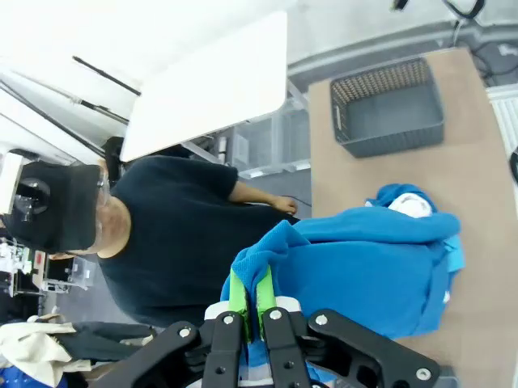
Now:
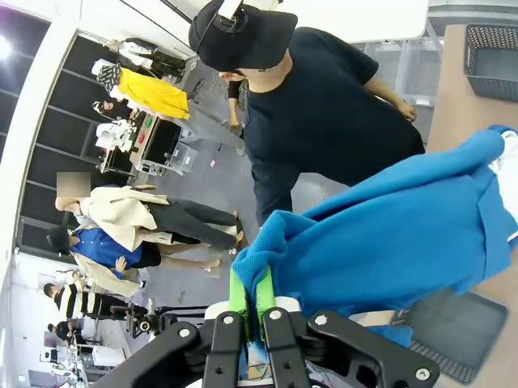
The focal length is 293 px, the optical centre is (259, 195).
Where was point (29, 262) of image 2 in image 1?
out of view
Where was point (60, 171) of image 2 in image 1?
out of view
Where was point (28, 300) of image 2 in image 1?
out of view
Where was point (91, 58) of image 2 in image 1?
out of view
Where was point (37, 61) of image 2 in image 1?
out of view
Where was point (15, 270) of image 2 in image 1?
out of view
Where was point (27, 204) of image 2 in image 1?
out of view
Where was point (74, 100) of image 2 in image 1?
out of view
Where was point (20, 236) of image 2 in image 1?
out of view
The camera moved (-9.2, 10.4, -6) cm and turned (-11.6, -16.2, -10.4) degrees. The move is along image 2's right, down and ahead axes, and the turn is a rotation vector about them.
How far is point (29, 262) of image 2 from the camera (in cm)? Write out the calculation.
In image 1: out of view, so can't triangulate
Depth by eye ≈ 386.7 cm
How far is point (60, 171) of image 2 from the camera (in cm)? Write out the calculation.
In image 1: out of view, so can't triangulate
Depth by eye ≈ 396.3 cm
